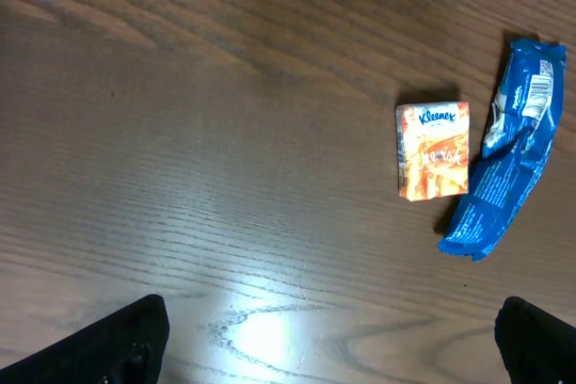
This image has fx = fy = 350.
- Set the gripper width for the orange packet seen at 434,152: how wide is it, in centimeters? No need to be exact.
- About 6 centimeters.
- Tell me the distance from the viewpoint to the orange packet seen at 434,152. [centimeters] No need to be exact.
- About 27 centimeters.
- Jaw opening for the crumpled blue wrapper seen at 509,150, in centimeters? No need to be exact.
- About 5 centimeters.
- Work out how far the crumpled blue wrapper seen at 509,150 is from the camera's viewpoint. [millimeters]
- About 283 millimeters.
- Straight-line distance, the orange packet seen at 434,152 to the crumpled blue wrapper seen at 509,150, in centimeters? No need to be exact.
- About 7 centimeters.
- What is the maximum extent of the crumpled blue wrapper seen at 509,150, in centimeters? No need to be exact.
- About 19 centimeters.
